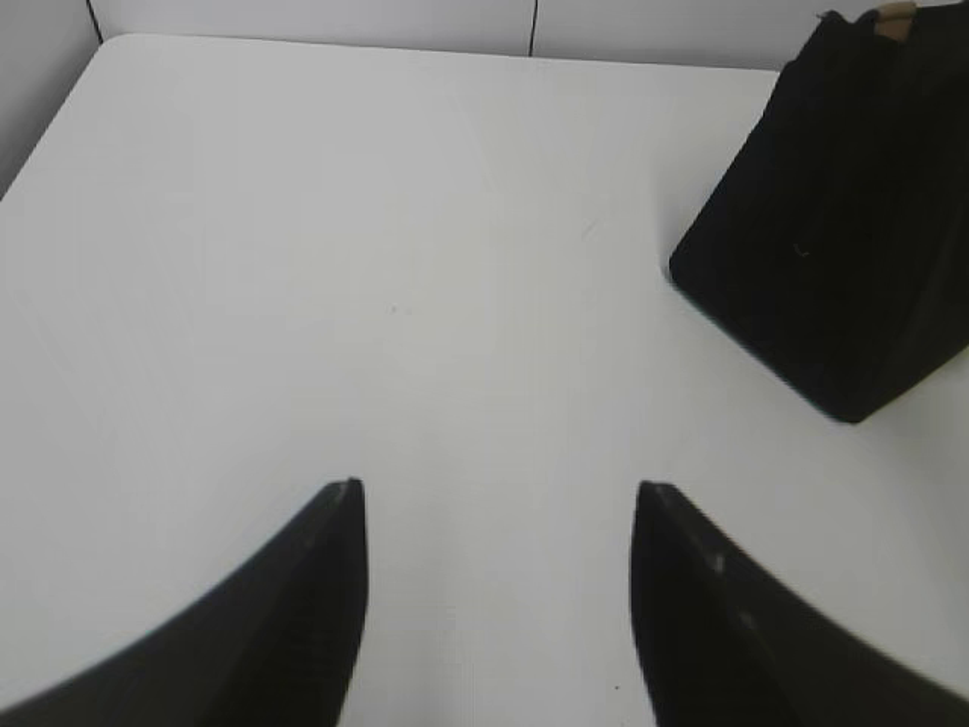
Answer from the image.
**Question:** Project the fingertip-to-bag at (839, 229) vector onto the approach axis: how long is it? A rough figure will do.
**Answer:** 30 centimetres.

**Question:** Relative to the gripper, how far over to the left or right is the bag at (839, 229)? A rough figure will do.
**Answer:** Right by 19 centimetres.

